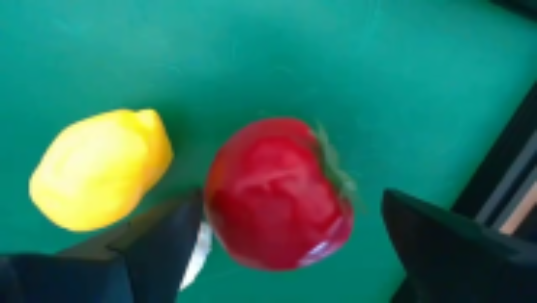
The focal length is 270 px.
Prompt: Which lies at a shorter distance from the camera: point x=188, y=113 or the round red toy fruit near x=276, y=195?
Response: the round red toy fruit near x=276, y=195

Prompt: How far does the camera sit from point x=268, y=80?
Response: 0.143 metres

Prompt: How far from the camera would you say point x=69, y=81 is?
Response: 0.141 metres

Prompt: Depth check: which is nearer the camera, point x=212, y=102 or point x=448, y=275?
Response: point x=448, y=275

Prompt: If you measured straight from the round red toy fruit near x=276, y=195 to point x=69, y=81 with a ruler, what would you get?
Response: 0.126 metres

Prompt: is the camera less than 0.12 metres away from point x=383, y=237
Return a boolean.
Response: false

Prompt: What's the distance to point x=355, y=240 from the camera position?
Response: 0.179 metres

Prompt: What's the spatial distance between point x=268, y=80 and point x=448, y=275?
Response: 0.111 metres

